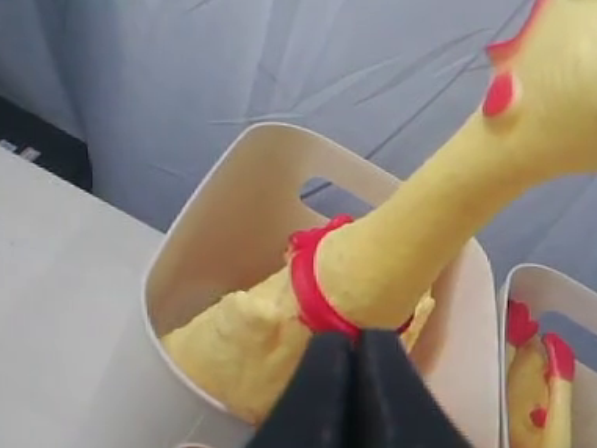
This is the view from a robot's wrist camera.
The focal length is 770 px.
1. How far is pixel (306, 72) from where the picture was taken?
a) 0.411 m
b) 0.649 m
b
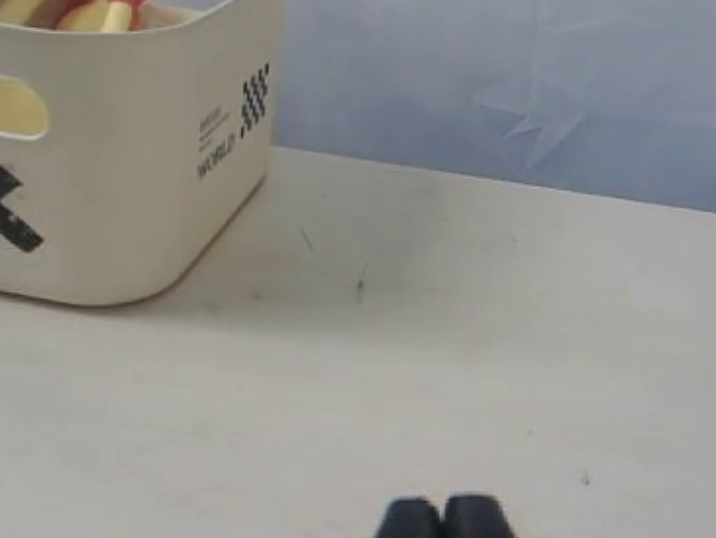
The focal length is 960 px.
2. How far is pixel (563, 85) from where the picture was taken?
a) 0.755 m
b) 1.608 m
a
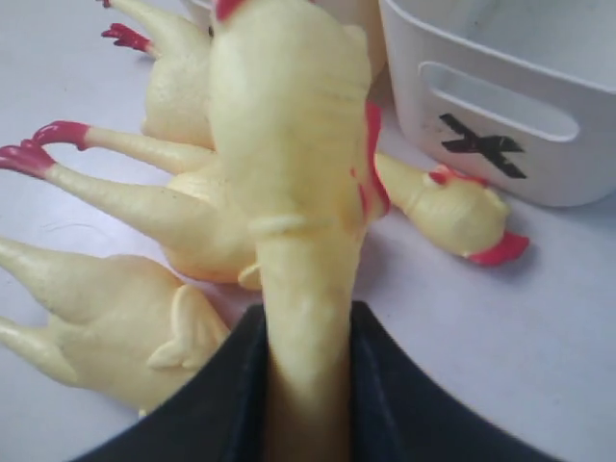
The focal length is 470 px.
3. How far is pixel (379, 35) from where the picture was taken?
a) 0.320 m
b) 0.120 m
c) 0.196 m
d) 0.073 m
a
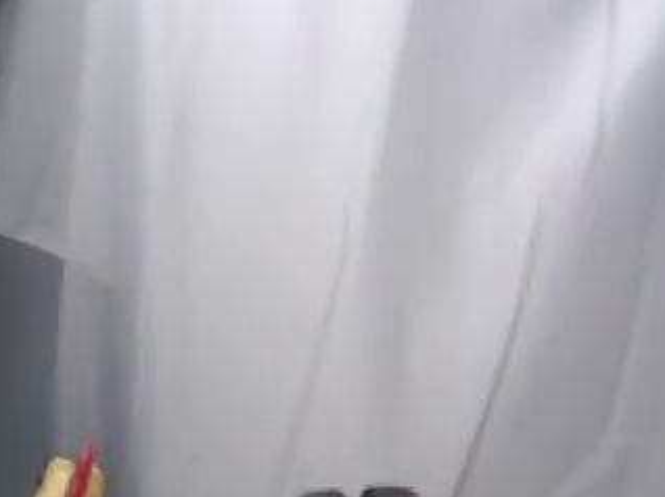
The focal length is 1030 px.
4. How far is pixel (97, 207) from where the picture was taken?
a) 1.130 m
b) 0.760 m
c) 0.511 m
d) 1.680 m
a
